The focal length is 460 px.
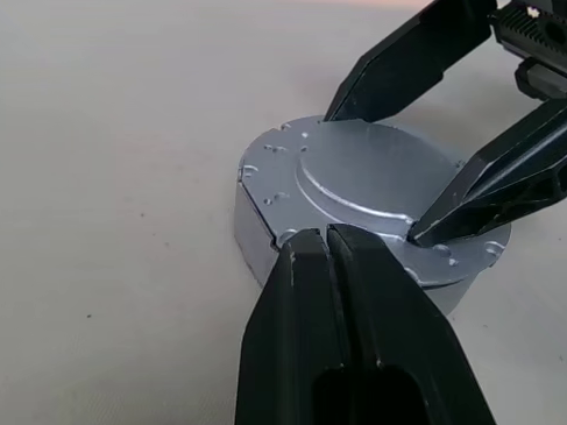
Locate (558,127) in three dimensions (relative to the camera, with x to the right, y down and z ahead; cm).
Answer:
(7.0, -2.2, 11.6)

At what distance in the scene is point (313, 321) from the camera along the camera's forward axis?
0.224 ft

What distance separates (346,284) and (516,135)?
0.07 m

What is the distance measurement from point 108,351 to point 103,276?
0.087ft

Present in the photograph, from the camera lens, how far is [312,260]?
8.2 cm

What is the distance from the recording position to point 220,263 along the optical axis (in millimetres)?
159

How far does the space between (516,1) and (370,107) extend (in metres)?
0.06

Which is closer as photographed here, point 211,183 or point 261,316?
point 261,316

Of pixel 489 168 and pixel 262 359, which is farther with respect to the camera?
pixel 489 168

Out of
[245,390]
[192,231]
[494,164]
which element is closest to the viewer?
[245,390]

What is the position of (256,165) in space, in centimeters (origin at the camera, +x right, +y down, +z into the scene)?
(-0.8, -1.5, 14.4)

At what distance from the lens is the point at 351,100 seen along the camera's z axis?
17.3 cm

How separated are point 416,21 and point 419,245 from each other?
0.282ft

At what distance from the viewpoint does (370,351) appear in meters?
0.06

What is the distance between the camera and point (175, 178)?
7.29 inches

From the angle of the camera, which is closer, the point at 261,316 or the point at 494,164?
the point at 261,316

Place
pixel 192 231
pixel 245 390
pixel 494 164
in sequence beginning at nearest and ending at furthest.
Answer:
pixel 245 390
pixel 494 164
pixel 192 231

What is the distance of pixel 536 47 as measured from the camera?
15.1 centimetres

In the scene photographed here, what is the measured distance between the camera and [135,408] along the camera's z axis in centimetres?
12.2

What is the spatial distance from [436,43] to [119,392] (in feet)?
0.51

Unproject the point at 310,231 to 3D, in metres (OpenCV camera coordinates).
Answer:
(0.006, 0.004, 0.102)

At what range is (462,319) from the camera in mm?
156
